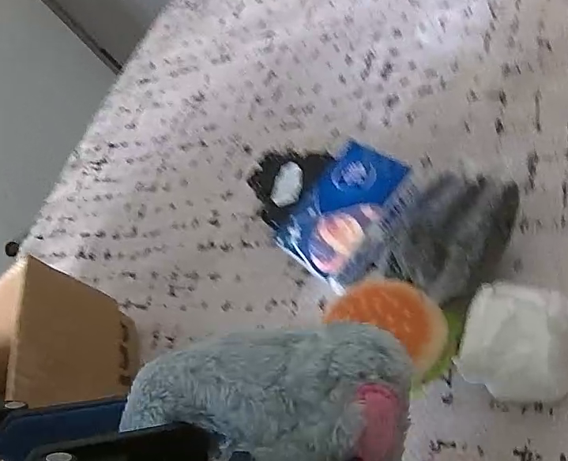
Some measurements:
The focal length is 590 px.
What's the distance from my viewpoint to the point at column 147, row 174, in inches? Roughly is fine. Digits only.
20
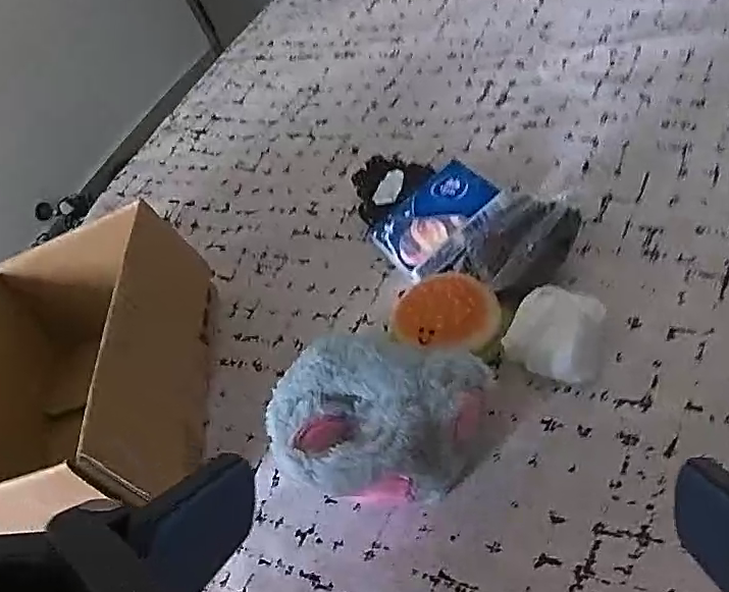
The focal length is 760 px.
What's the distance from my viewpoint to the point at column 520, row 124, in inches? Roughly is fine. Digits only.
20
